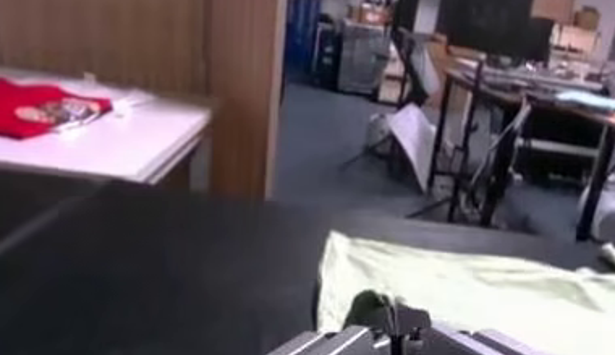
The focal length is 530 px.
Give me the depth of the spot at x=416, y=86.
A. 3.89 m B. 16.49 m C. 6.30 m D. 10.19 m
A

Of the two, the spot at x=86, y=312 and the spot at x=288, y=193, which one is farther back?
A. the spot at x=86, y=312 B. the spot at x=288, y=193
B

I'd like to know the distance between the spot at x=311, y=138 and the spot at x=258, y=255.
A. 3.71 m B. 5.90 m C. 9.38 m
A

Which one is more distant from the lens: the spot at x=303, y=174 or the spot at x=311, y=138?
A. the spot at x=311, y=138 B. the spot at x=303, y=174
A

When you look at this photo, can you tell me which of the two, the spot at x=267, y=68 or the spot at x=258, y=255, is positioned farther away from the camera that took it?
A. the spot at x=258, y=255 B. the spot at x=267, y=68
B

